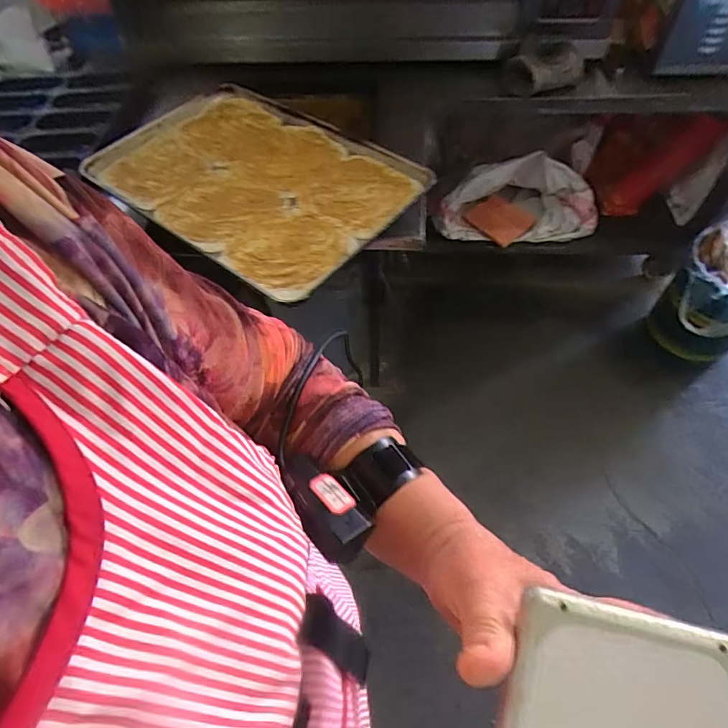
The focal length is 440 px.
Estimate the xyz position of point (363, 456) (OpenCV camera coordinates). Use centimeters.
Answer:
(0.0, 6.3, 30.4)

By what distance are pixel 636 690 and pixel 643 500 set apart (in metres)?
1.29

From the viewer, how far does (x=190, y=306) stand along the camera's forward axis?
0.805ft

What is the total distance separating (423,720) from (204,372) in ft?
3.85

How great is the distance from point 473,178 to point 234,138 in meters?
0.90

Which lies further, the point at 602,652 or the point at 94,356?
the point at 602,652

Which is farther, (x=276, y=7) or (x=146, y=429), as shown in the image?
(x=276, y=7)

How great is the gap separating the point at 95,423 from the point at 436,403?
141.0 centimetres

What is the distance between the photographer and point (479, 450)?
4.746 ft

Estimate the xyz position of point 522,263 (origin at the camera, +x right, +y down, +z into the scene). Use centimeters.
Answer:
(60.9, -38.6, 170.9)

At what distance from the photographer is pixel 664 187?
162.8 cm

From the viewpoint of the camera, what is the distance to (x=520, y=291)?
67.31 inches

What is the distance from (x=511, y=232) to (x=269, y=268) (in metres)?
1.18

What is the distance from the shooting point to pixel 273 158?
2.945 feet

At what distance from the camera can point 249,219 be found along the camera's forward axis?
791 millimetres

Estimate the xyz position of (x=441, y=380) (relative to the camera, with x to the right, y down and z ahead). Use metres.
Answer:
(0.273, 0.057, 1.573)

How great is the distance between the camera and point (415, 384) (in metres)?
1.56

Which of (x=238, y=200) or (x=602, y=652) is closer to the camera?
(x=602, y=652)

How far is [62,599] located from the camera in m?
0.15

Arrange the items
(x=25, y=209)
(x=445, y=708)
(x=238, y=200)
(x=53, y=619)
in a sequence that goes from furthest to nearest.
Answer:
1. (x=445, y=708)
2. (x=238, y=200)
3. (x=25, y=209)
4. (x=53, y=619)

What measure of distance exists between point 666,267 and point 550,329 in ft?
1.65

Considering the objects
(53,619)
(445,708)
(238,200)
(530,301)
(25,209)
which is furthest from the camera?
(530,301)

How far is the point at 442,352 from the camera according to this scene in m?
1.61
